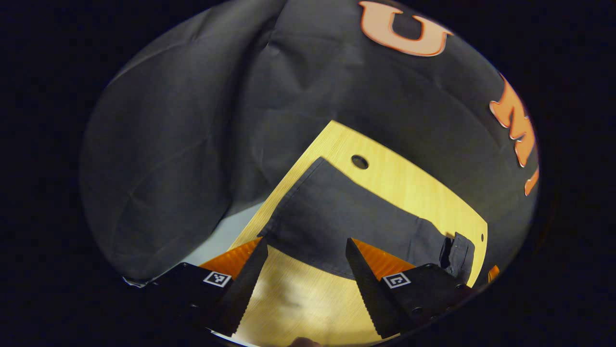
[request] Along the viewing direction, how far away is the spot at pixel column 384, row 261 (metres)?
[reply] Approx. 0.086 m.
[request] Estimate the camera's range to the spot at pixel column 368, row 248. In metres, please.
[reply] Approx. 0.110 m.
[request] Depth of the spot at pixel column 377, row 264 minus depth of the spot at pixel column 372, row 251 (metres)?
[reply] Approx. -0.020 m.
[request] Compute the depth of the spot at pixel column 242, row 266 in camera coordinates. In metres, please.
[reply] Approx. 0.081 m.
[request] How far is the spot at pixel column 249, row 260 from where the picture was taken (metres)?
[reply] Approx. 0.093 m.
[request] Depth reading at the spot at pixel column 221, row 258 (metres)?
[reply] Approx. 0.087 m.
